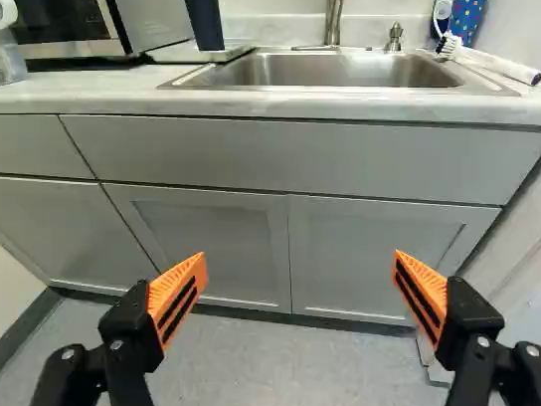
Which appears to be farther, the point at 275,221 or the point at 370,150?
the point at 275,221

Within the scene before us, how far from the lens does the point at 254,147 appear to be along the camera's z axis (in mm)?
462

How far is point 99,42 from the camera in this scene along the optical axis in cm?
59.1

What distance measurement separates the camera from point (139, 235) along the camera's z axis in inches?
29.05

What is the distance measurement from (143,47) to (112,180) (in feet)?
1.13

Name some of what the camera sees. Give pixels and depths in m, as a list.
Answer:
- tap [336, 7]: 0.745 m
- flat white tray [230, 54]: 0.641 m

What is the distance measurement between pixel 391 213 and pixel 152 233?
2.111ft

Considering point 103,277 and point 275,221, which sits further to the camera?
point 103,277

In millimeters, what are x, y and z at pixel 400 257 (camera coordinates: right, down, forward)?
(92, 38, 158)

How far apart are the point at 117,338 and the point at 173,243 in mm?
664

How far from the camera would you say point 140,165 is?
55.1 cm

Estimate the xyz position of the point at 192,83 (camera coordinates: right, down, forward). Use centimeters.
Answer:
(-15.1, -23.5, 48.8)

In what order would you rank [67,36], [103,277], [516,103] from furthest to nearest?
[103,277] → [67,36] → [516,103]

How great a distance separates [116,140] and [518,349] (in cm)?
62.8

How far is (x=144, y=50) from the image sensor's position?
0.64 meters

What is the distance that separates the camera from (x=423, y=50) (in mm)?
723

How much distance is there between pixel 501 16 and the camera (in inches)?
20.76

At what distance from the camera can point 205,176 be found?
535 millimetres
